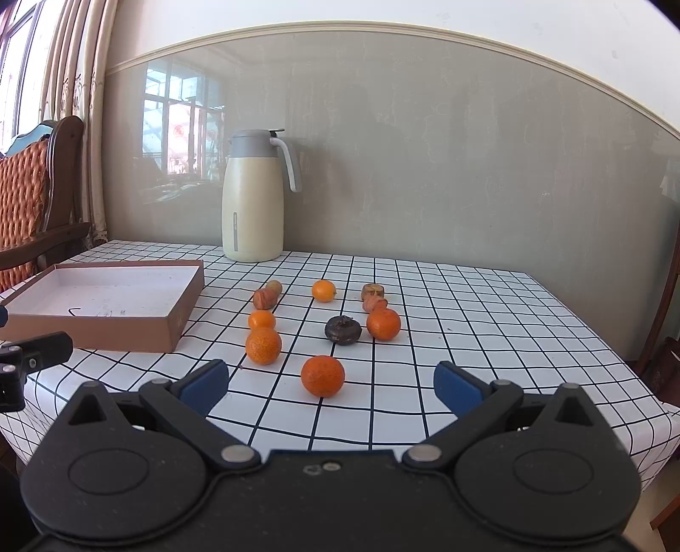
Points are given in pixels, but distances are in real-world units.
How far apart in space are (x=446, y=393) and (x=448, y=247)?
0.64 metres

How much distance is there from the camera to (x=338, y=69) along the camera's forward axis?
1.943ft

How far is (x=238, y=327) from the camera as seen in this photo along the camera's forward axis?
1.296 feet

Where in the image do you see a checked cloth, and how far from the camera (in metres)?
(468,323), 0.433 metres

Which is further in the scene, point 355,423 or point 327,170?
point 327,170

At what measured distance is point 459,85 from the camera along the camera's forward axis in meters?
0.57

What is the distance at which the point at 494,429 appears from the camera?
67 mm

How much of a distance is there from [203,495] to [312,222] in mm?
709

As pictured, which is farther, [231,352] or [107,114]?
[107,114]

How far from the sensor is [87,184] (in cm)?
70.7

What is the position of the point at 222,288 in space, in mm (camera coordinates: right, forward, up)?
(-184, 511, 0)

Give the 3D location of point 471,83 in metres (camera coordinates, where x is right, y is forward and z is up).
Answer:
(0.317, 0.561, 0.465)

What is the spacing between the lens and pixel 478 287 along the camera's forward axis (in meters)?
0.57

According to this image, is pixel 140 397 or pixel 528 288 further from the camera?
pixel 528 288

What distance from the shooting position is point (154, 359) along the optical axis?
1.014 ft

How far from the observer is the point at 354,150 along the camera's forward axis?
2.159 feet

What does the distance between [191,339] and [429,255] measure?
0.56 meters

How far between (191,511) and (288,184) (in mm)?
712
